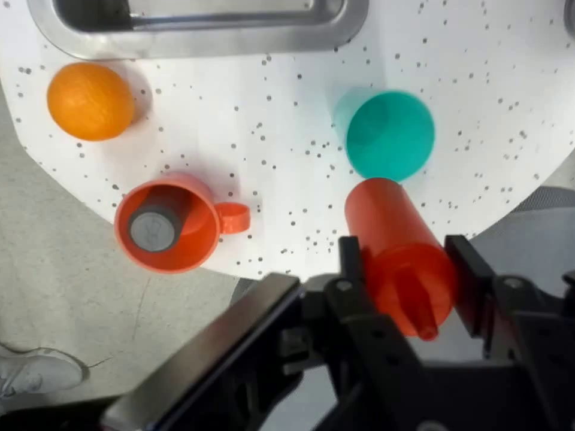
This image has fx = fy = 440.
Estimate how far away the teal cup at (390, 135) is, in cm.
23.5
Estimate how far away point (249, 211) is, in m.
0.271
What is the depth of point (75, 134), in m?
0.232
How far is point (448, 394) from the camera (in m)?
0.087
